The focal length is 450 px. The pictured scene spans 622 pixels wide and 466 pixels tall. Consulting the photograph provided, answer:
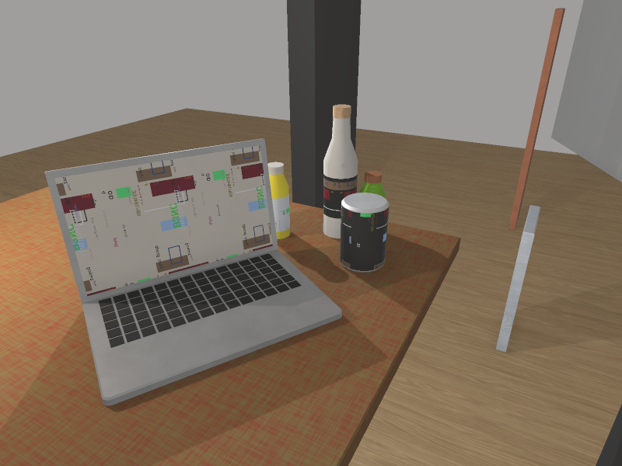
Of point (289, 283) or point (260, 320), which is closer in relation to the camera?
point (260, 320)

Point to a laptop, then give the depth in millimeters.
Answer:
(179, 264), 678 millimeters

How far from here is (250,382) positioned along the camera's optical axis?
1.656 feet

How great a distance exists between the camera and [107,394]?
0.476 meters

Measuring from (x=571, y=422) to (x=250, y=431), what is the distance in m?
1.560

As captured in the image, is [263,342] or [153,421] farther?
[263,342]

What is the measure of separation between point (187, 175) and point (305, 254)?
23.8 cm

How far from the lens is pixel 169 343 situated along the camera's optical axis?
0.546 m

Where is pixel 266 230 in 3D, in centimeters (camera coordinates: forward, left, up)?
(73.7, 7.4, 0.4)

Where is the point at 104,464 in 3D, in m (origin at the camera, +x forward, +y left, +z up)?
(0.415, 0.192, -0.215)

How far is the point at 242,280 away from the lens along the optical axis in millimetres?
671

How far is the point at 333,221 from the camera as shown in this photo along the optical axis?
804 mm

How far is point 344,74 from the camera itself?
2.707 m

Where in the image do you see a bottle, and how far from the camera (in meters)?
(338, 170), 0.758 meters

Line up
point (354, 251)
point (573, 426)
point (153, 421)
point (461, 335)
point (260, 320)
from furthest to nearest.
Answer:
point (461, 335) → point (573, 426) → point (354, 251) → point (260, 320) → point (153, 421)

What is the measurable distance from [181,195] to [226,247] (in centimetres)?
11.0

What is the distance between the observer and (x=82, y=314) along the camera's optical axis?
0.619 metres

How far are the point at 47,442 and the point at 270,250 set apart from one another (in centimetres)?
40.6

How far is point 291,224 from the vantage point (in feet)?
2.852

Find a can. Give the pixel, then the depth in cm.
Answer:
(364,231), 67.5 cm
